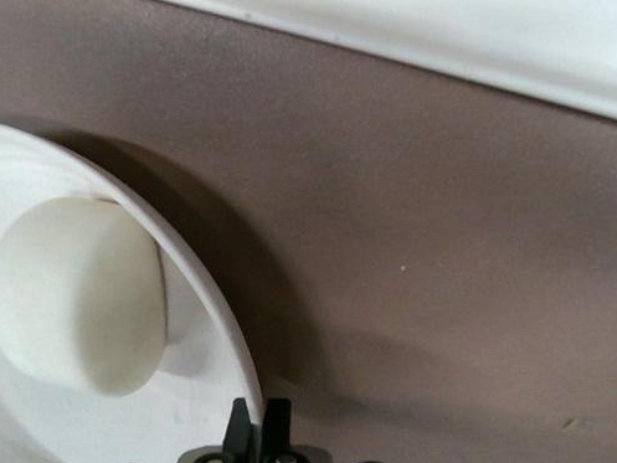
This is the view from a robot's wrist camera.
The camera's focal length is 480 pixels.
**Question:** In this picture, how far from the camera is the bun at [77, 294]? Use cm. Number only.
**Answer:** 13.6

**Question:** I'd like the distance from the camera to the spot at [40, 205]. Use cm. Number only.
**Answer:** 15.1

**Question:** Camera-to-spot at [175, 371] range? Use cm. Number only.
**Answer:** 17.0

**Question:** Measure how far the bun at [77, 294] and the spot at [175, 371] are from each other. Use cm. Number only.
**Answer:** 5.1

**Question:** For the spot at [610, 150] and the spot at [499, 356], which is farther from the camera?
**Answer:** spot at [499, 356]

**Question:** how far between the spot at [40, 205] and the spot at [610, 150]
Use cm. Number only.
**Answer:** 16.1

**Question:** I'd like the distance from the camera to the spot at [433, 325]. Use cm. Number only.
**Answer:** 14.1

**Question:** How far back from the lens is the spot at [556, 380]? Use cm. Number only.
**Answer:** 13.3

